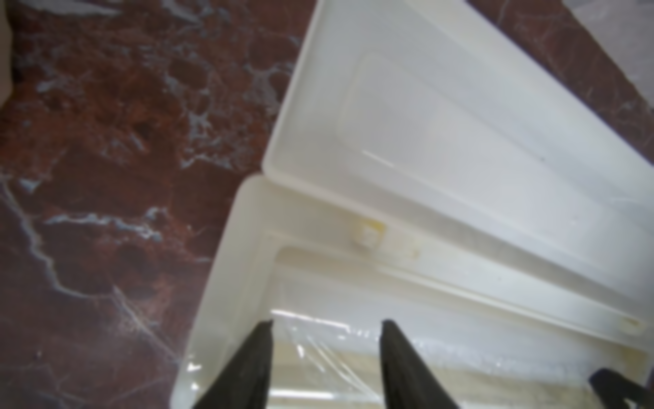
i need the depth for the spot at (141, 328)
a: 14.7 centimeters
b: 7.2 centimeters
a: 14.7 centimeters
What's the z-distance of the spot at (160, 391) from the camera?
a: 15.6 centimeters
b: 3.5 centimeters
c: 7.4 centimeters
a: 15.6 centimeters
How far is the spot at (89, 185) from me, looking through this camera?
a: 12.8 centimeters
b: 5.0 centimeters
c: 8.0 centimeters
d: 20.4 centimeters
a: 12.8 centimeters
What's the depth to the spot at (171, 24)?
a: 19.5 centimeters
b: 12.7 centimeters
b: 12.7 centimeters
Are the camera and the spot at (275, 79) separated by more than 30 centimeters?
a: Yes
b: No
b: No
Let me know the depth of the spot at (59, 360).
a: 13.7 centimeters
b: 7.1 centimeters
a: 13.7 centimeters
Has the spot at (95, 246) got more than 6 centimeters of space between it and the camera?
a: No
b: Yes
b: Yes
